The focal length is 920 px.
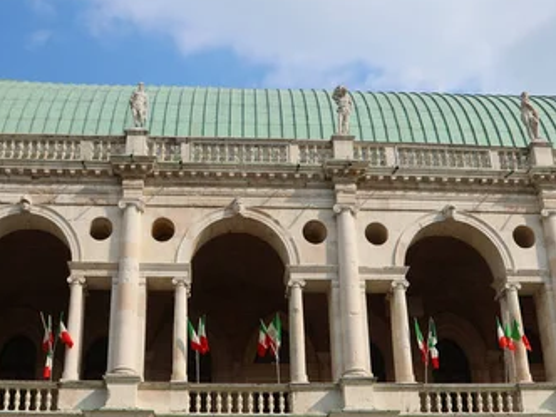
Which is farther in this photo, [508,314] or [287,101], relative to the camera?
[287,101]

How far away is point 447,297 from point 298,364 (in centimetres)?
829

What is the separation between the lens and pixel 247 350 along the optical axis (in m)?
29.1

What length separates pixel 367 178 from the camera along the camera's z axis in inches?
1042

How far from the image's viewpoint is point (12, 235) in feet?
89.4

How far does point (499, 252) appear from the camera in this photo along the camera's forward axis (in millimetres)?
25814

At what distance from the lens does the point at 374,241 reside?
26230mm

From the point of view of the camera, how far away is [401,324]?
2480 cm

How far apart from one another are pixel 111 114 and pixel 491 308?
14.4 meters

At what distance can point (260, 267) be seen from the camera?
95.1 ft

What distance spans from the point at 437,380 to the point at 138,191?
1157cm

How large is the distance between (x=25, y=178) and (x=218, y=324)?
7556mm

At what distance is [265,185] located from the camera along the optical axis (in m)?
26.4

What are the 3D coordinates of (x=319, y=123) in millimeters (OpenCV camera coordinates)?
(1422, -2951, 31670)

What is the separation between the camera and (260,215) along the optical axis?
1022 inches

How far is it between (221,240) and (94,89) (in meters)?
9.30

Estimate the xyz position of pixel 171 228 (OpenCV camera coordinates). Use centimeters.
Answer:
(-296, 56, 2596)

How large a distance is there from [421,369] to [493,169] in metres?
7.06

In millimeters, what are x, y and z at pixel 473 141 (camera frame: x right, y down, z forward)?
(6692, -2303, 31067)

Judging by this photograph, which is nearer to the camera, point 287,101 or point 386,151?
point 386,151
